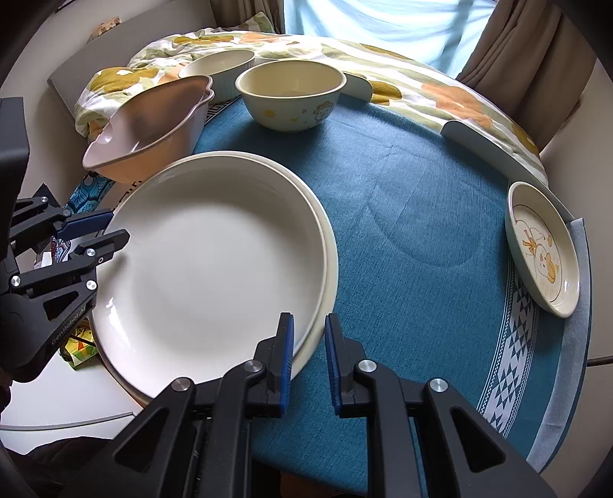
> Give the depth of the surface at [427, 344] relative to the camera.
158 mm
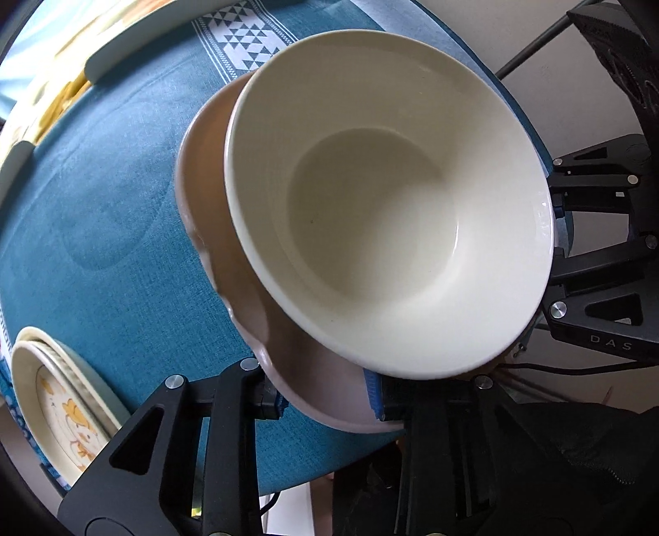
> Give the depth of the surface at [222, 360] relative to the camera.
153 mm
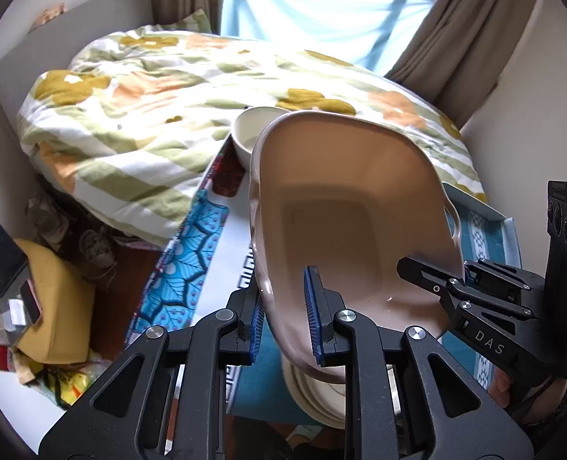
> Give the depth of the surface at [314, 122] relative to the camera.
140 mm
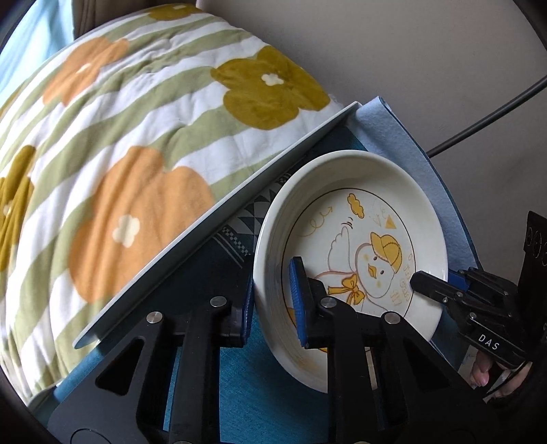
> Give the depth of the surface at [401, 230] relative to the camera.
172 mm
